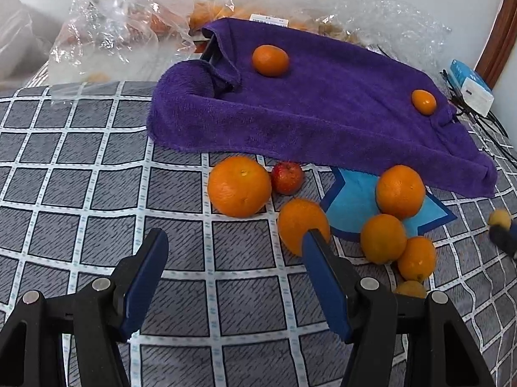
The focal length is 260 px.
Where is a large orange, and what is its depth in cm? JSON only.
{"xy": [238, 187], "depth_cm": 15.0}
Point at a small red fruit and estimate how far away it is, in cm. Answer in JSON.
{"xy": [287, 175], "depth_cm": 17.1}
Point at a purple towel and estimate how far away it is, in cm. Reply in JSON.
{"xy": [340, 107], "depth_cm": 25.2}
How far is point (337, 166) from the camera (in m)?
0.198
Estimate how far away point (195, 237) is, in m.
0.152
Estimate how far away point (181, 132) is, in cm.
18.7
